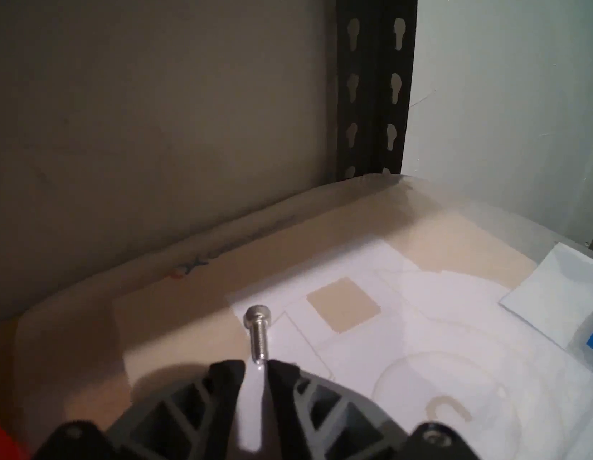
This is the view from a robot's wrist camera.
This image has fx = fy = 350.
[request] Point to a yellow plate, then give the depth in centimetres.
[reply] No yellow plate in view
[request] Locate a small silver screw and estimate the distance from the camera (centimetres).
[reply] <256, 333>, 12.7 centimeters
